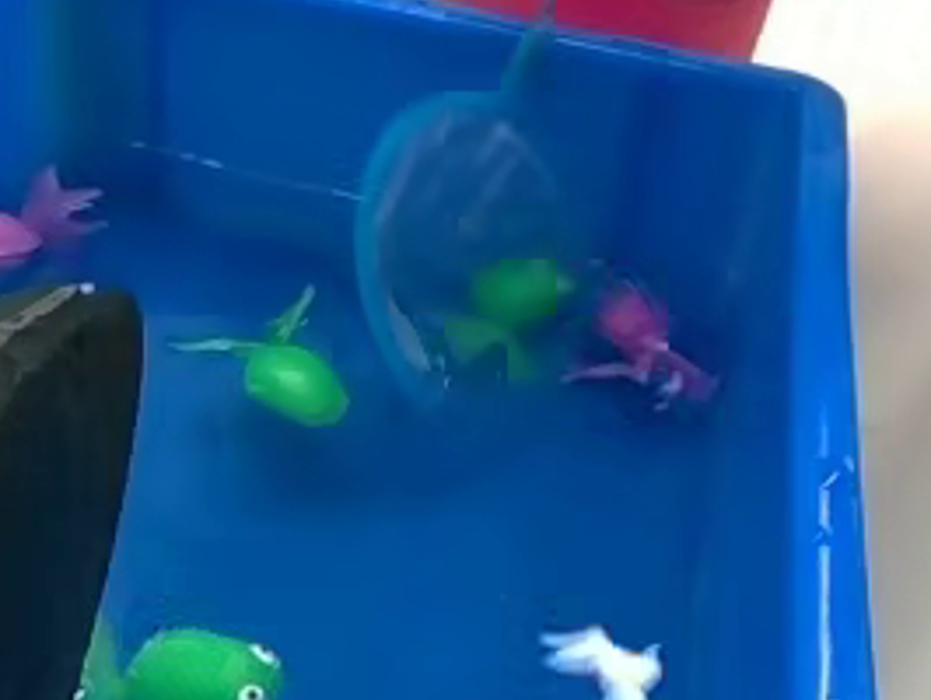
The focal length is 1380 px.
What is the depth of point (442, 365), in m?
0.276
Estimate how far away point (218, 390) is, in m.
0.265
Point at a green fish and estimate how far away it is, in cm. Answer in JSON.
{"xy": [194, 680], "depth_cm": 18.6}
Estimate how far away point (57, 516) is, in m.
0.076
